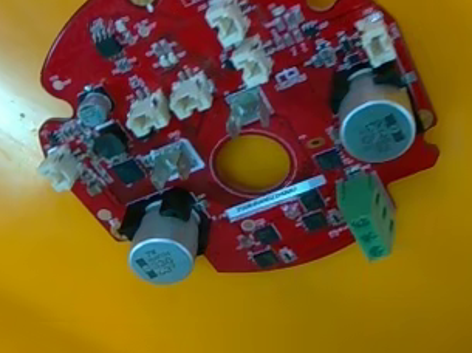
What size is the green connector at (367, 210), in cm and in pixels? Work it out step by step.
Physical span ~ 2.1 cm
Endpoints: (351, 177), (389, 254)
Span in the image = sqrt((389 - 351)**2 + (254 - 177)**2) = 86 px
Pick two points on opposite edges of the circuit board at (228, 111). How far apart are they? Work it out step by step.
Physical span ~ 9.1 cm
Endpoints: (47, 121), (429, 101)
Span in the image = sqrt((429 - 47)**2 + (121 - 101)**2) = 383 px
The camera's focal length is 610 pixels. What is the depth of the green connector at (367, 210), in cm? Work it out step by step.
Depth = focal length * physical span / span in the image = 610 * 2.1 / 86 = 14.9 cm
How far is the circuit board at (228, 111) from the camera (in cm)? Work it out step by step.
Depth = focal length * physical span / span in the image = 610 * 9.1 / 383 = 14.5 cm
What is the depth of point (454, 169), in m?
0.157
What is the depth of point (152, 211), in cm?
14.9
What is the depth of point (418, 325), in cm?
18.1
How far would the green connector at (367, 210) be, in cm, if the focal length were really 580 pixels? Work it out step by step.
Depth = focal length * physical span / span in the image = 580 * 2.1 / 86 = 14.2 cm
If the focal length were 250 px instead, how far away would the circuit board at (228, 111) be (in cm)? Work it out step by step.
Depth = focal length * physical span / span in the image = 250 * 9.1 / 383 = 5.9 cm
